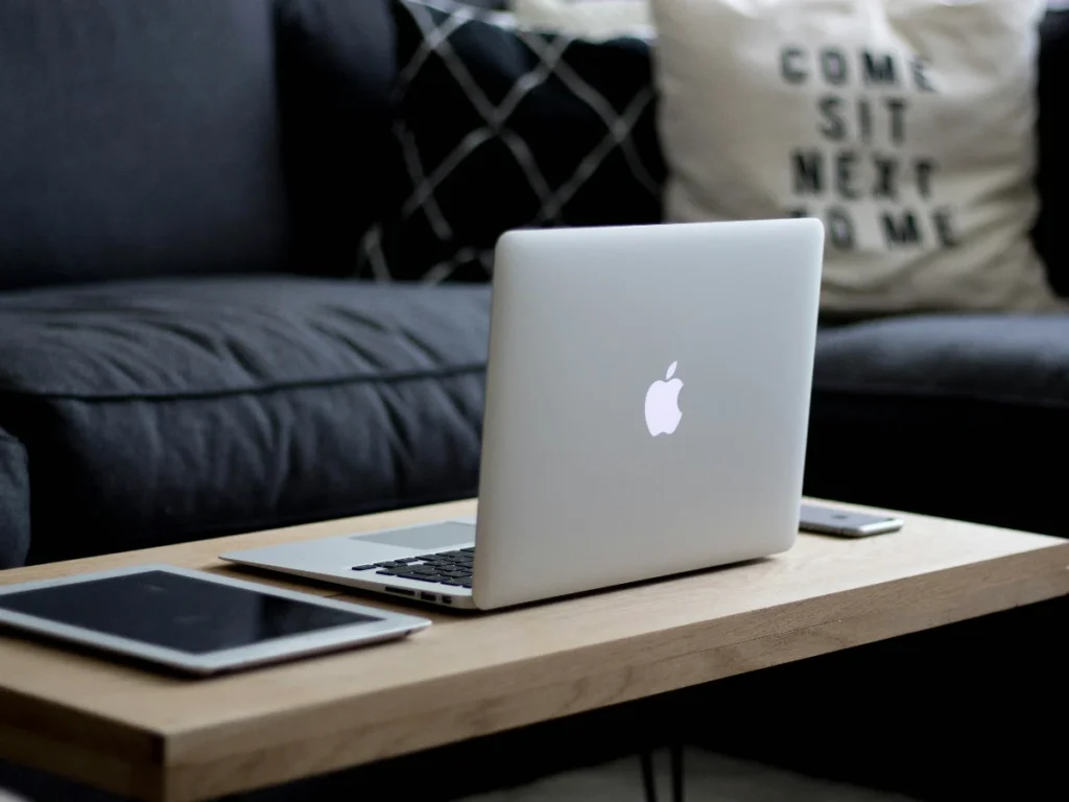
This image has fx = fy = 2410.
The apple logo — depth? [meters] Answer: That's 1.42 m.
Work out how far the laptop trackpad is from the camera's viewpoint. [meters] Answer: It's roughly 1.55 m from the lens.
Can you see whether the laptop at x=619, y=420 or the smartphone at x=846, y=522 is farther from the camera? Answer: That would be the smartphone.
